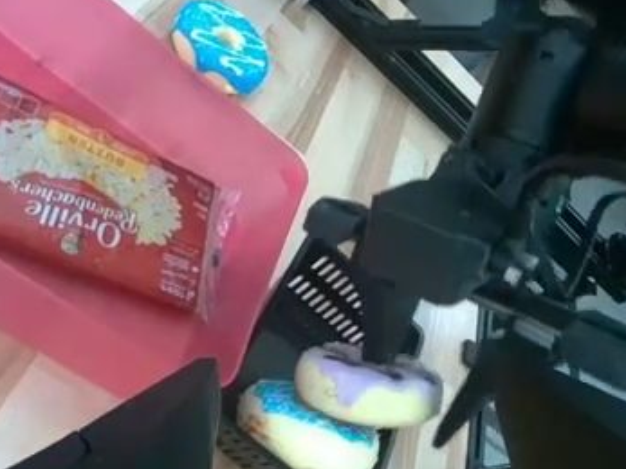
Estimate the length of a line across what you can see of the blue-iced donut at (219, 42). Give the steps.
Real size ≈ 8.1 cm
Edges: (179, 10), (264, 77)
Size in pixels = sqrt((264 - 179)^2 + (77 - 10)^2) = 108 px
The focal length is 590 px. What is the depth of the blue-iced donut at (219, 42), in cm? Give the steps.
Depth = focal length * real size / size in pixels = 590 * 8.1 / 108 = 44.2 cm
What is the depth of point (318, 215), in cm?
32.2
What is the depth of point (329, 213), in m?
0.319
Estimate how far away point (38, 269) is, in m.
0.311
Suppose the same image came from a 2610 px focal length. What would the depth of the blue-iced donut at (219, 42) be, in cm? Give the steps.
Depth = focal length * real size / size in pixels = 2610 * 8.1 / 108 = 195.8 cm
